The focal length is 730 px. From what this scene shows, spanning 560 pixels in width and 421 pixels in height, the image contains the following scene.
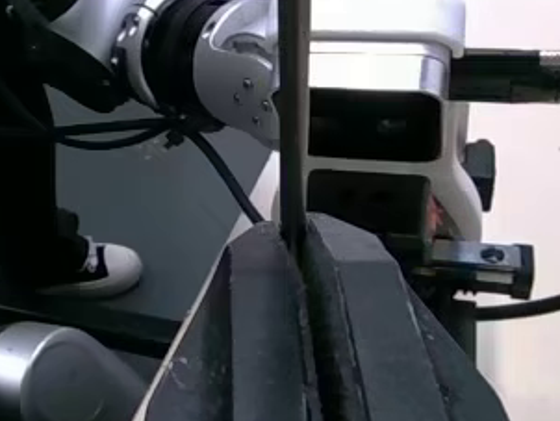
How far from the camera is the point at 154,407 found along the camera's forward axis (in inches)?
2.61

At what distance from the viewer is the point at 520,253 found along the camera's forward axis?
0.691 feet

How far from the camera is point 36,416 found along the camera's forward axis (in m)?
0.455

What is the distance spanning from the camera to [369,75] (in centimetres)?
18.1

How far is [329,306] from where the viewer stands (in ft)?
0.248

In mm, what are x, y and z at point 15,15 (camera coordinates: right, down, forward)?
(-137, -101, 362)

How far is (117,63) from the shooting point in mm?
345

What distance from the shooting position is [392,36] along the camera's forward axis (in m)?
0.188

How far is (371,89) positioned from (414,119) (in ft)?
0.044

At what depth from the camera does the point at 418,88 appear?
0.176 meters

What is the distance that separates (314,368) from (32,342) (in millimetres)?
437

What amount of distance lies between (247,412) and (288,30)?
41 millimetres

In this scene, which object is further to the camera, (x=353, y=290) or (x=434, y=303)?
(x=434, y=303)

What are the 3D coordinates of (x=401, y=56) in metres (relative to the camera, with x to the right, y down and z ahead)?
(0.030, -0.039, 0.184)

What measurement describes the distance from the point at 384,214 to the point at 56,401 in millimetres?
335

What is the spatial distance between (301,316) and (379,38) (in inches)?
5.12

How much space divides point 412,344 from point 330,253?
1.5 cm

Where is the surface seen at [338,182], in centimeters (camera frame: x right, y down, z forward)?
(1.6, -0.8, 20.4)

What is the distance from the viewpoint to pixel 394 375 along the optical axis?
6.7cm
